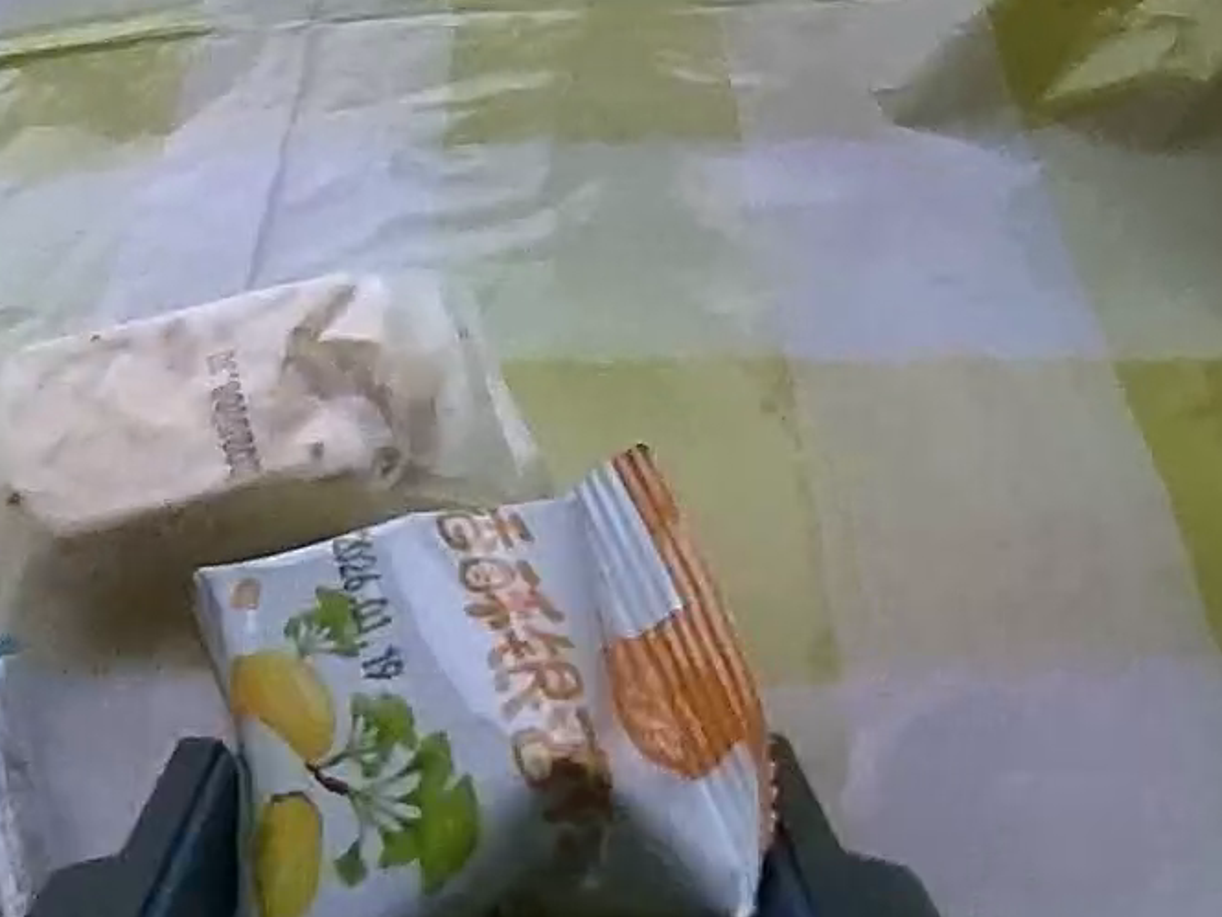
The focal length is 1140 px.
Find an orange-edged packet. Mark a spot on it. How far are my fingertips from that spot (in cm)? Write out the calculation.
Where the fingertips would meet: pixel (491, 793), depth ≈ 12.9 cm
Orange-edged packet: pixel (481, 706), depth ≈ 10.4 cm
Forward = object depth − fingertip depth = 10.4 − 12.9 = -2.5 cm
Right of the fingertips ≈ -0.1 cm
Down from the fingertips ≈ -1.6 cm
Straight-line distance = √(forward² + right² + down²) = √((-2.5)² + (-0.1)² + (-1.6)²) = 3.0 cm
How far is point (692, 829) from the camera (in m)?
0.097
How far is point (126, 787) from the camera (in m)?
0.130
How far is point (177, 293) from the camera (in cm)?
18.6
